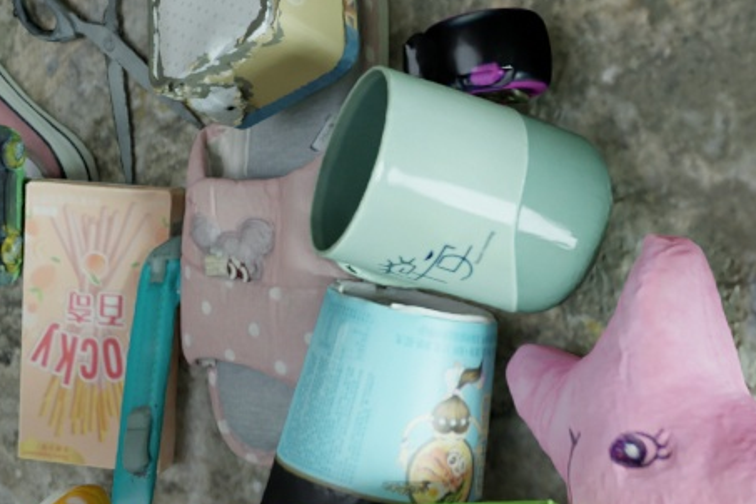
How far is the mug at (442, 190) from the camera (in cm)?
65.1
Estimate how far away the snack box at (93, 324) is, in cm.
84.5
